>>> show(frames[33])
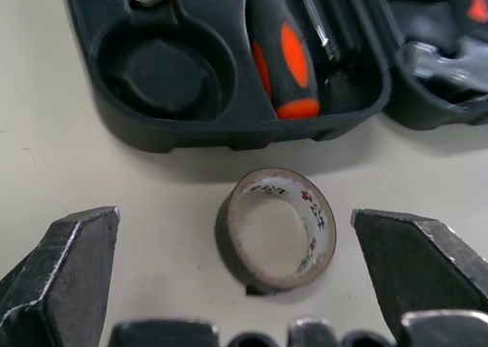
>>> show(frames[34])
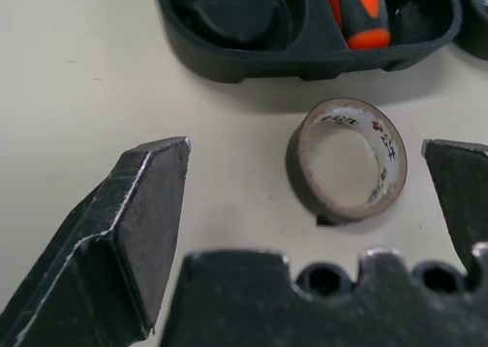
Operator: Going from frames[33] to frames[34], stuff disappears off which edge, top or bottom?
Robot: Top
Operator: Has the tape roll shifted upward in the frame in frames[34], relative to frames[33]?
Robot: Yes
